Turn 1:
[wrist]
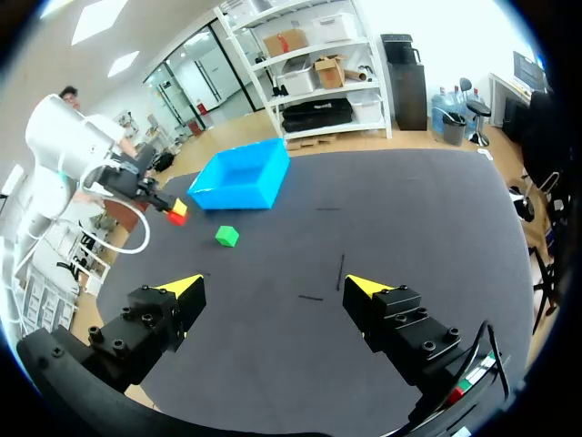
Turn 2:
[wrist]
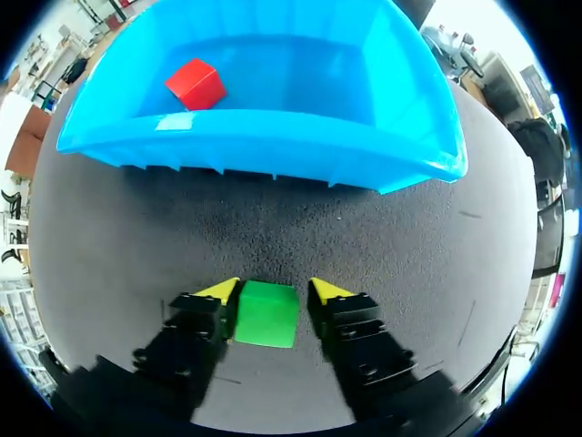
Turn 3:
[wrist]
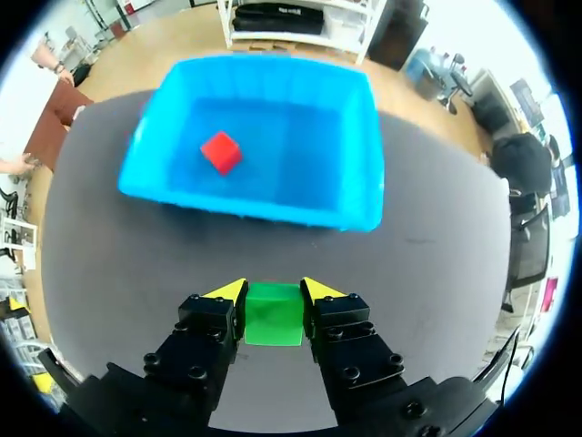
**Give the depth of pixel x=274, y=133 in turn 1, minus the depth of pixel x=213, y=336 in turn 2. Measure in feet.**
7.4

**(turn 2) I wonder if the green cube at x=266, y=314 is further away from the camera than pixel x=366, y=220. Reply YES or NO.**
NO.

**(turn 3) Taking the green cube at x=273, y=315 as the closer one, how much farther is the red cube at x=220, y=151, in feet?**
0.3

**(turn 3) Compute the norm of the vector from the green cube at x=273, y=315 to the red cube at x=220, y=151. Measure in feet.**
0.5

